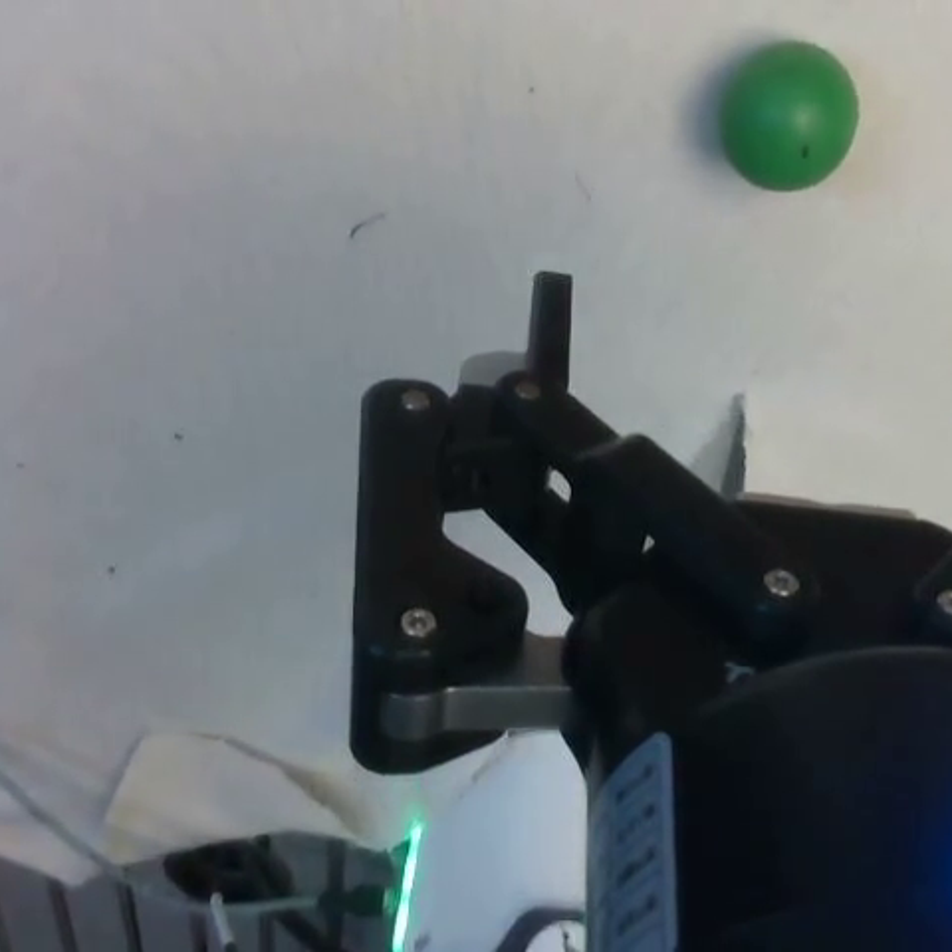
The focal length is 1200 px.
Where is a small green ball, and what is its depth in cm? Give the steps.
Position in the image: (788, 110)
Edge pixels: (720, 116), (857, 116)
Size in pixels = 857 - 720 = 137 px
Actual size ≈ 4.1 cm
Distance from the camera = focal length * actual size / size in pixels = 1200 * 4.1 / 137 = 35.9 cm
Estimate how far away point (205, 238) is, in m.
0.432
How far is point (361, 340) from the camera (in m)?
0.456
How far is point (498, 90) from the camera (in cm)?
39.4
